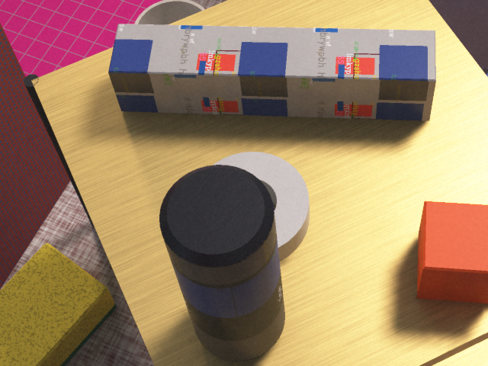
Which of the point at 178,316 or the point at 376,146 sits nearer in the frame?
the point at 178,316

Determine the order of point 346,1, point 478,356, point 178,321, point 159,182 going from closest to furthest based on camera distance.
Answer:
point 178,321, point 159,182, point 346,1, point 478,356

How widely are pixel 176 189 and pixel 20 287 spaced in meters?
0.363

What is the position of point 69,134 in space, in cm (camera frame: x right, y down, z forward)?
(-11.5, -3.2, 61.4)

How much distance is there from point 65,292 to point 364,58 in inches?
12.74

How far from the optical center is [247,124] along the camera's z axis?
60.7cm

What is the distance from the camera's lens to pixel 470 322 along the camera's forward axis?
0.527 metres

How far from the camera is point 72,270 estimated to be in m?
0.755

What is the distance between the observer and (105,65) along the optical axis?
64.1cm

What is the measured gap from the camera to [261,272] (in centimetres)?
43.8

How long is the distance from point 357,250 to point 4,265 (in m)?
1.057

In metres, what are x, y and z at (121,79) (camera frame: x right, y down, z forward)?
(-0.077, -0.065, 0.587)

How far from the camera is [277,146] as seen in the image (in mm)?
596

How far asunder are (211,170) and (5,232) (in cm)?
110.2

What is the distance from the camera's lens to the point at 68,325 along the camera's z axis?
0.731m

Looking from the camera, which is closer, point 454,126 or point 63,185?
point 454,126

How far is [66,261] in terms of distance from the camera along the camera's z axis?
2.492 feet
